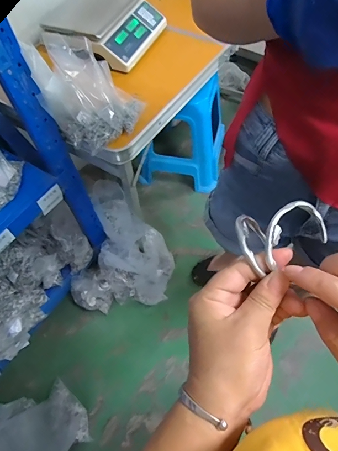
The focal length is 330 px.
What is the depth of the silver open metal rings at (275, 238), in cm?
25.6
